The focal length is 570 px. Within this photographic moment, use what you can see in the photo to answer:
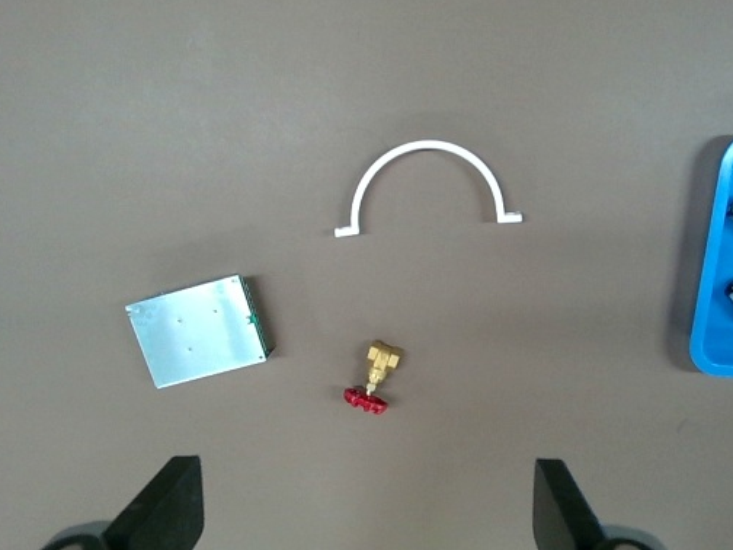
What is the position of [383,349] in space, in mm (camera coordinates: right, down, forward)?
(19, 84, 629)

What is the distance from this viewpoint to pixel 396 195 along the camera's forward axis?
61.3cm

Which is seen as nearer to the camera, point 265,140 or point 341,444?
point 265,140

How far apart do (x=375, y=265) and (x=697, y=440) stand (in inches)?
17.10

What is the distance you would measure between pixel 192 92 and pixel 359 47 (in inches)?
7.23

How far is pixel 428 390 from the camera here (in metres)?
0.653

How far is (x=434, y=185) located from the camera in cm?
60.8

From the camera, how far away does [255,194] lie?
0.625 meters

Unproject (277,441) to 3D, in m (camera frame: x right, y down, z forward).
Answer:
(-0.106, 0.199, 0.679)

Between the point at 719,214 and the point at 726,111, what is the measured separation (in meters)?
0.113

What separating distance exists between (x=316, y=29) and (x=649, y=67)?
13.75 inches

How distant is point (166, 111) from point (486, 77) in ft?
1.121

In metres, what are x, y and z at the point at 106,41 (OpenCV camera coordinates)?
(-0.271, -0.245, 0.606)

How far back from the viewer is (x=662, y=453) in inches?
25.45

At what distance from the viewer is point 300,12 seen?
0.585m

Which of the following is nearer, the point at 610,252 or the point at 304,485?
the point at 610,252

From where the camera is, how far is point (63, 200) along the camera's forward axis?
2.106 ft

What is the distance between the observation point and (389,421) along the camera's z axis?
66.4cm

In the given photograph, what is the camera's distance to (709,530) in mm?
661

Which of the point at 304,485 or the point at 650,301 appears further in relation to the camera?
the point at 304,485

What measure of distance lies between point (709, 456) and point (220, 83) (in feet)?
2.305
